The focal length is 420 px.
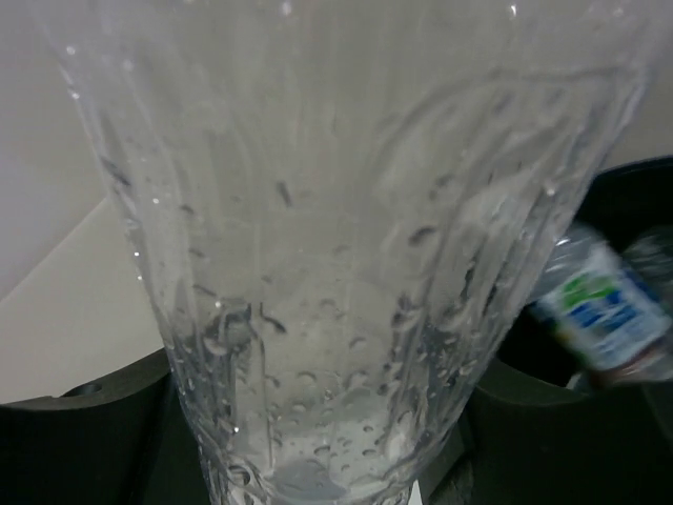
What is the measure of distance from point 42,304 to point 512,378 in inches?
22.36

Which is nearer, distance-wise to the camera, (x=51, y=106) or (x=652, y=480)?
(x=652, y=480)

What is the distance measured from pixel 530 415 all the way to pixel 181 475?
0.071 m

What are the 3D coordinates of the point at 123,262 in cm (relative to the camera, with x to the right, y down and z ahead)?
(-23.1, 0.7, 44.5)

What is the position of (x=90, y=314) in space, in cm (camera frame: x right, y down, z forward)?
(-30.4, 7.2, 50.6)

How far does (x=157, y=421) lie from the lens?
73mm

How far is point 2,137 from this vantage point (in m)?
0.343

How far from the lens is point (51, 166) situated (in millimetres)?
363

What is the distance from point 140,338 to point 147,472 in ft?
1.744

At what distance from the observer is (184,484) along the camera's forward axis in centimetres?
8.5

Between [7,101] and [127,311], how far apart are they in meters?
0.263

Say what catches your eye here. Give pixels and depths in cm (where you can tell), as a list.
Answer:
- blue label (602, 308): 26.5 cm
- clear bottle (337, 263)

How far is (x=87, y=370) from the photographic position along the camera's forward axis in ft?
1.967

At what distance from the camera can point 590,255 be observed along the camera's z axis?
264 mm

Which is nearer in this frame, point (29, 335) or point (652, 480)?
point (652, 480)

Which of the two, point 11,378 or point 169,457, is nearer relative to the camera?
point 169,457

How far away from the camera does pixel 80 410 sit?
0.054m

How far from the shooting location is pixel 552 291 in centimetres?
27.2
